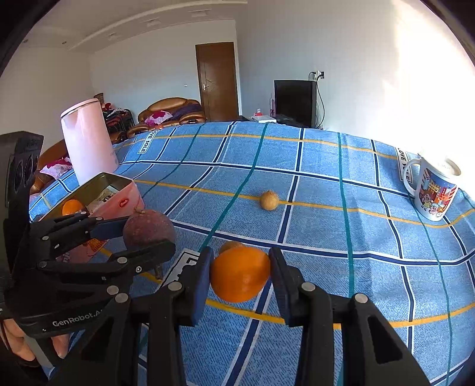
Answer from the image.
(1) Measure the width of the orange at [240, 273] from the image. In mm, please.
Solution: approximately 33 mm
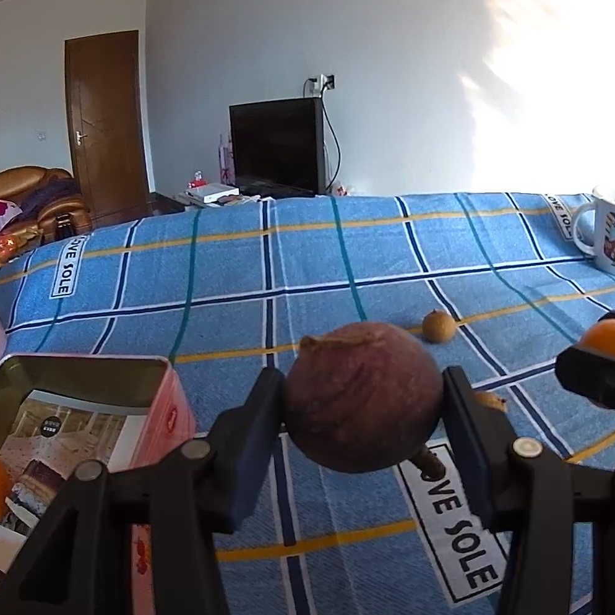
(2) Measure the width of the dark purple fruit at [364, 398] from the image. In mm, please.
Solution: approximately 44 mm
